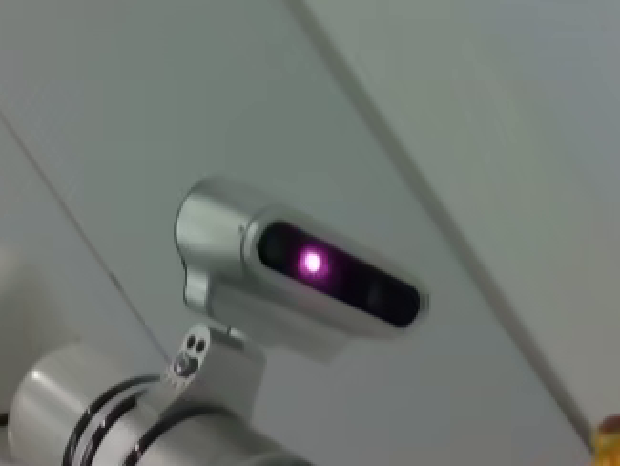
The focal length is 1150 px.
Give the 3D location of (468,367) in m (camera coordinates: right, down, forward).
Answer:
(0.204, 0.173, 1.494)

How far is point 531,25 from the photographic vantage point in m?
0.90

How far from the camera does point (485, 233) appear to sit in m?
1.39

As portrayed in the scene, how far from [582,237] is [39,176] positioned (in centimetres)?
71.6

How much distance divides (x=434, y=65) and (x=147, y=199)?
1.552 feet

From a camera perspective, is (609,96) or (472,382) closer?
(609,96)

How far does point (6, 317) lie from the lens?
1.538 ft

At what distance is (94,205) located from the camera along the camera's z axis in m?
1.48

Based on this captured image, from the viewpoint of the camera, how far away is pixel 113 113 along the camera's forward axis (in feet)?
4.83

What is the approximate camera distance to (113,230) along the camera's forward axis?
1.48 meters

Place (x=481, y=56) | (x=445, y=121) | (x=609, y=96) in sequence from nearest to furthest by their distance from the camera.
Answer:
1. (x=609, y=96)
2. (x=481, y=56)
3. (x=445, y=121)

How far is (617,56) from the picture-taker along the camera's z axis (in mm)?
803

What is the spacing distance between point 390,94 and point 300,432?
450 mm

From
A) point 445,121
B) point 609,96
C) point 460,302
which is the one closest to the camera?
point 609,96

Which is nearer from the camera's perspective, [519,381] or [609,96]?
[609,96]

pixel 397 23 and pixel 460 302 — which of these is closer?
pixel 397 23

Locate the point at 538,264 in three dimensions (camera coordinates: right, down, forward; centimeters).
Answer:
(25.3, 3.5, 127.4)

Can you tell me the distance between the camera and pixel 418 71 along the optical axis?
1223 mm

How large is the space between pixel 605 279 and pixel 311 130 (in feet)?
1.64

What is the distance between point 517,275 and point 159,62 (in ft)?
1.73

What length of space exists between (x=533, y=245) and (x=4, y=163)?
673mm

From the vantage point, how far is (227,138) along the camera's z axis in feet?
4.85

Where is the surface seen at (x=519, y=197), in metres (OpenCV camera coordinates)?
(0.217, -0.036, 1.187)
